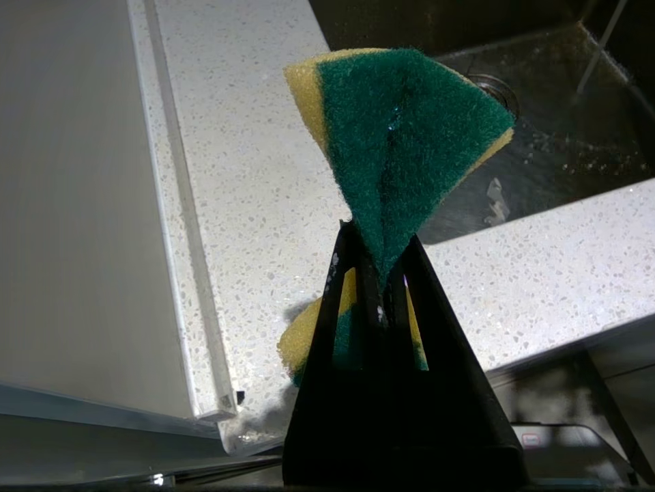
Q1. What distance separates the spot at pixel column 211, row 170 from the camera?
(A) 21 cm
(B) 36 cm
(C) 62 cm
A1. (B) 36 cm

Q2. Tell me how far into the scene the spot at pixel column 279, row 303 sits, measured from the camera.
(A) 17 cm
(B) 32 cm
(C) 9 cm
A2. (B) 32 cm

Q3. what is distance of the spot at pixel column 553, row 305 to the camera
(A) 60 cm
(B) 31 cm
(C) 16 cm
(D) 8 cm
A3. (B) 31 cm

Q4. how far between the spot at pixel column 297, row 236 and the spot at pixel column 319, row 208
(A) 6 cm
(B) 3 cm
A4. (B) 3 cm

Q5. Give me the depth of the spot at pixel column 297, row 183.
(A) 36 cm
(B) 24 cm
A5. (A) 36 cm

